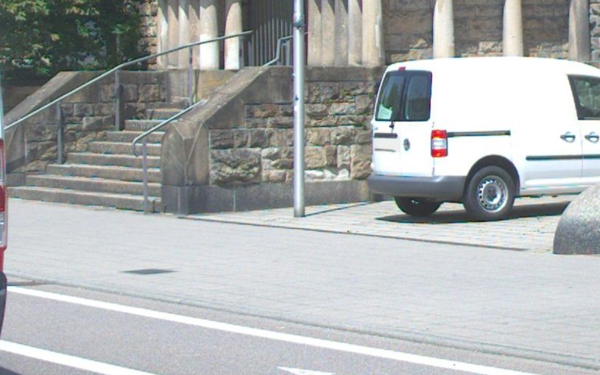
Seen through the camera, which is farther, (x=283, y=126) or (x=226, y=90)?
(x=226, y=90)

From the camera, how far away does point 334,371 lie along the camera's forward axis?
15.3m

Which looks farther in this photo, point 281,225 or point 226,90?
point 226,90

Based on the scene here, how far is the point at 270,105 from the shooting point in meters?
32.2

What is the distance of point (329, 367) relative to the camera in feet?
51.1

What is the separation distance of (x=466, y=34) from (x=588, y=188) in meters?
5.19

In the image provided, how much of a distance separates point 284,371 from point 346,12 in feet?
63.3

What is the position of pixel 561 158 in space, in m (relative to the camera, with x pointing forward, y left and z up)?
(28.73, -2.96, 0.33)

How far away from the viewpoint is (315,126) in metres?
32.5

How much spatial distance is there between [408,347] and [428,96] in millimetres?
12358

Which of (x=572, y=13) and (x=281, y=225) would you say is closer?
(x=281, y=225)

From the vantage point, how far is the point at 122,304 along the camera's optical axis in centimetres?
2085

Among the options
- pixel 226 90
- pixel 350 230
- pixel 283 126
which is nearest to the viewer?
pixel 350 230

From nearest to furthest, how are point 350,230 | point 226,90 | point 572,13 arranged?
point 350,230 → point 572,13 → point 226,90

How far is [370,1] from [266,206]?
3.34m

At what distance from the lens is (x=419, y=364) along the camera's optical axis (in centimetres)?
1579

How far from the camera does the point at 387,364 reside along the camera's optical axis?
52.2 feet

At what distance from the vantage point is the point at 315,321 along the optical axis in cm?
1876

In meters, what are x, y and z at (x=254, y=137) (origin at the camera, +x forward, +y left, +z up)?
(32.13, 0.58, 0.63)

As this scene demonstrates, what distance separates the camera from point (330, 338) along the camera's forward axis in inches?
698

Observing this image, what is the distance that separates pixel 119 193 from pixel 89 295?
13.7 meters

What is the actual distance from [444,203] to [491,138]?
1.61m

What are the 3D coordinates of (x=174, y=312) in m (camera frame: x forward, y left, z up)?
(20.04, 0.99, -0.97)
